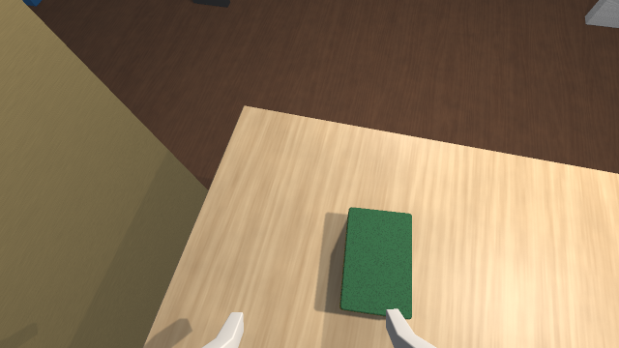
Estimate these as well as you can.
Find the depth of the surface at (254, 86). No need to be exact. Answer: 1412 millimetres.
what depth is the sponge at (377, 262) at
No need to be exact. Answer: 330 millimetres.
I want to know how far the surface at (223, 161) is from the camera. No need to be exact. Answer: 434 millimetres.
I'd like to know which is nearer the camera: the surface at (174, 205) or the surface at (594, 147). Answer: The surface at (174, 205).
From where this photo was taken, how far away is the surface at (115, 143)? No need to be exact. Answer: 600 millimetres.
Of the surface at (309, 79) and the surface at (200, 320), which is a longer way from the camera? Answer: The surface at (309, 79).
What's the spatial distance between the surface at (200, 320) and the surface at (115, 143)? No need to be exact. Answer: 423 millimetres.
